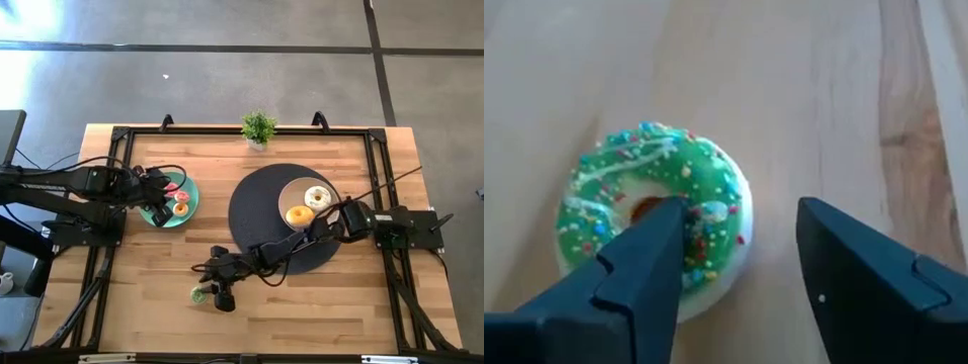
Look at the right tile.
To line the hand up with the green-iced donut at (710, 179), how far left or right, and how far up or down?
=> Left 0.3 in, up 0.3 in.
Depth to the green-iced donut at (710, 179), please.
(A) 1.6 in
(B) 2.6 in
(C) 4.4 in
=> C
